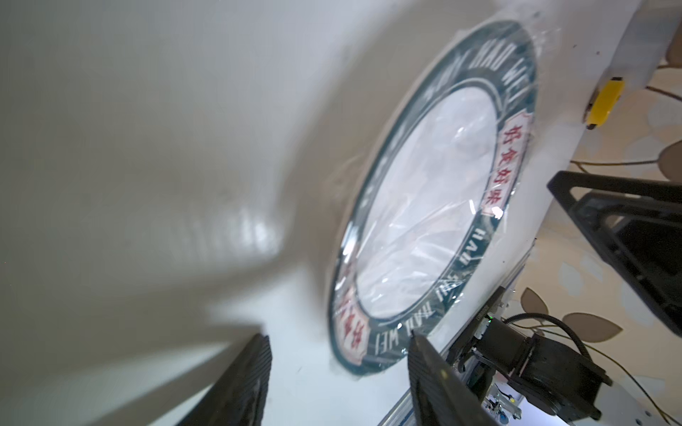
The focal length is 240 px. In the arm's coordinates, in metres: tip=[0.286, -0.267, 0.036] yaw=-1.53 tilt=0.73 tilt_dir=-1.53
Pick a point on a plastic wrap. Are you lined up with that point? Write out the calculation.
Plastic wrap: at (437, 188)
Spot straight below the gripper: (310, 313)
Gap right in the image ≈ 0.075 m
Gap up in the image ≈ 0.041 m
Image right, in the arm's axes = (cos(yaw), sin(yaw)) = (cos(-1.53), sin(-1.53)) = (0.041, -0.999)
Image up, in the arm's axes = (-sin(yaw), cos(yaw)) = (0.999, 0.041)
Move = gap right · image right + gap up · image up = 0.075 · (0.041, -0.999) + 0.041 · (0.999, 0.041) = (0.044, -0.073) m
New position = tip + move = (0.286, -0.267) + (0.044, -0.073) = (0.330, -0.340) m
Distance to move = √(0.044² + (-0.073)²) = 0.085 m
Lined up (within 0.02 m)? 0.085 ≥ 0.02, so no
